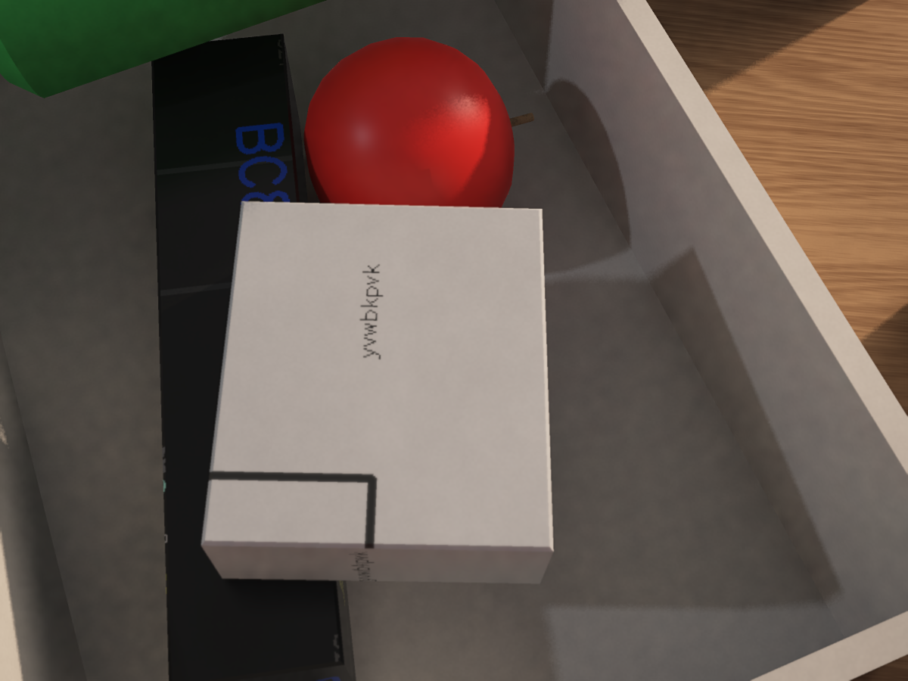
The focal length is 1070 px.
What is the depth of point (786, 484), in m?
0.282
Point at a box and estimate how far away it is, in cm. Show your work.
Location: (384, 397)
Edge pixels: (376, 580), (382, 205)
Span in the image = √((382 - 376)² + (580 - 205)²) = 375 px
Real span ≈ 8.6 cm
Distance = focal length × real span / span in the image = 1070 × 8.6 / 375 = 24.5 cm
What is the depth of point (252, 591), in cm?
24.0
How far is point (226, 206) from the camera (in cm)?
28.4
